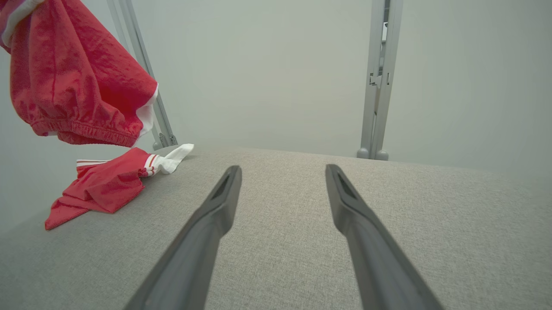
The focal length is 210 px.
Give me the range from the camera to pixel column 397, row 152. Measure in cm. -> 73.5cm
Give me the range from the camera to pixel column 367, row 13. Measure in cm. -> 60.8cm
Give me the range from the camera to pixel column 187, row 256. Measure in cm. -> 6.3cm
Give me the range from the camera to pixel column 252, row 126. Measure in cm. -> 93.6cm
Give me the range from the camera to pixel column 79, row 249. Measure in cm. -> 29.9cm
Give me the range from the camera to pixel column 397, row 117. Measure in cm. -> 69.0cm
